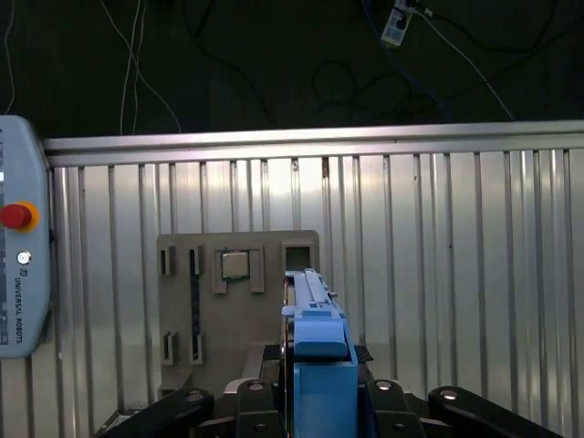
Of the grey fixture plate at pixel (238, 319) and the surface at (286, 127), the shallower in depth is the grey fixture plate at pixel (238, 319).
The depth of the surface at (274, 379) is 12.0 cm.
Looking at the surface at (444, 403) and the surface at (211, 290), the one further back is the surface at (211, 290).
In camera coordinates, the surface at (111, 157) has a depth of 47.1 cm.
Measured point to point, the grey fixture plate at pixel (238, 319) and the surface at (286, 127) are 97.2 cm apart.
